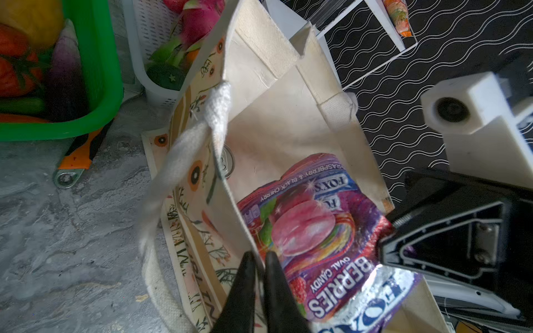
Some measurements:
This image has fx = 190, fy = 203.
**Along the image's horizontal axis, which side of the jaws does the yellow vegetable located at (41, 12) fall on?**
left

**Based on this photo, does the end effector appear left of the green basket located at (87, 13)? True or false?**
false

